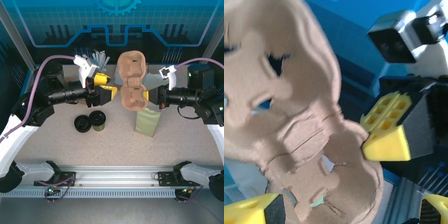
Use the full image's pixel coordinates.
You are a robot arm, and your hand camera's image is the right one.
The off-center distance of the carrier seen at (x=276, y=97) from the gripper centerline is 2.3 inches to the left.
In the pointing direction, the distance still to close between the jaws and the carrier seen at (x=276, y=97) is 4.1 inches.
